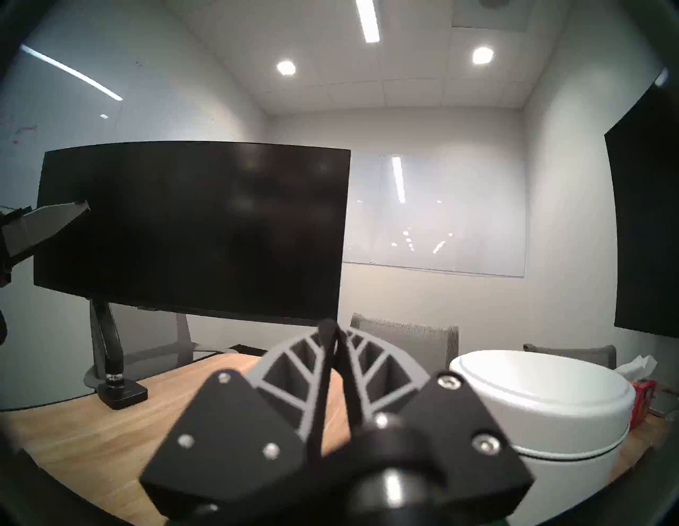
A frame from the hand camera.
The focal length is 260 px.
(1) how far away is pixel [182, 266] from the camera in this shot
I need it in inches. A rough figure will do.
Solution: 20 inches
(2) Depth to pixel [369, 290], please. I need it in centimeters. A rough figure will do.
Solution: 274 centimeters
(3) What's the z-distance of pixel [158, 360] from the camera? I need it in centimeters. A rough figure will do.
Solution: 101 centimeters
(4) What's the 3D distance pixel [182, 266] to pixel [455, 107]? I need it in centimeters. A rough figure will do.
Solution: 320 centimeters
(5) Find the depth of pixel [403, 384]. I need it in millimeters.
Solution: 78 millimeters
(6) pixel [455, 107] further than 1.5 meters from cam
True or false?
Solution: true
